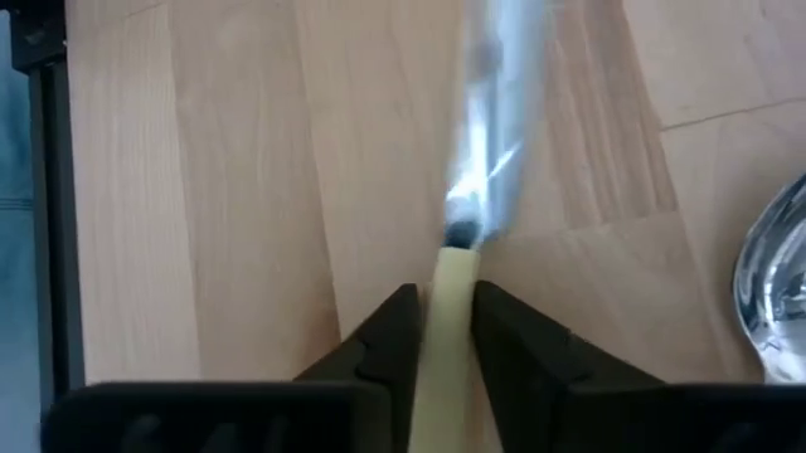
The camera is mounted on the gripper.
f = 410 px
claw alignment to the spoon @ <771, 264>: Right 2.5in, up 0.8in.
